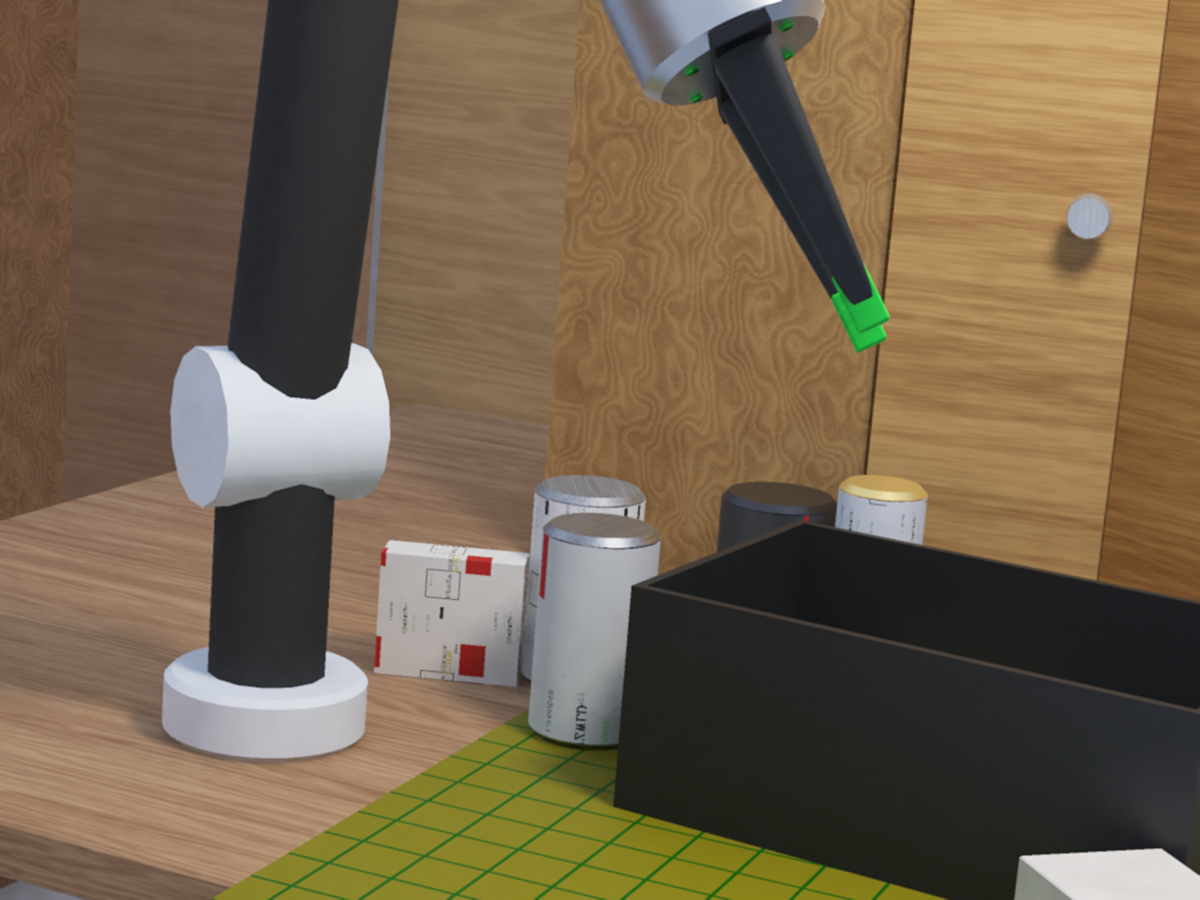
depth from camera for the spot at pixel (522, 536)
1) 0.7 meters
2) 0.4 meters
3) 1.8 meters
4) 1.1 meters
3
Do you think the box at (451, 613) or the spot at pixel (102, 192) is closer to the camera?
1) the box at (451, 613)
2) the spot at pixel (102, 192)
1
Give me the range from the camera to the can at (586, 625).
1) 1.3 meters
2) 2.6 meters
1
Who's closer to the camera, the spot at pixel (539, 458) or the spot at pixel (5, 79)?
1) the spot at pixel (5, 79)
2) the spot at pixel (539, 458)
2
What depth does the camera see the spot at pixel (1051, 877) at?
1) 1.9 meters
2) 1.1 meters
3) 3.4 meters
2
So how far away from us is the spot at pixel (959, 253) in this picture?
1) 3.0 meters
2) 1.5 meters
2
